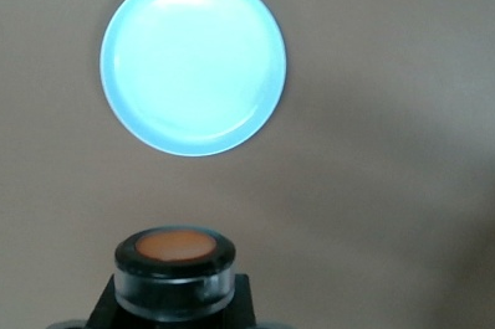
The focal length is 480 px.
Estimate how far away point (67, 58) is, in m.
0.509
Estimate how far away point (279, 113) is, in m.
0.513
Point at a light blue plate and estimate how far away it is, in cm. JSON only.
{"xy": [194, 61], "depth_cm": 49.8}
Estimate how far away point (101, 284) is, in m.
0.568
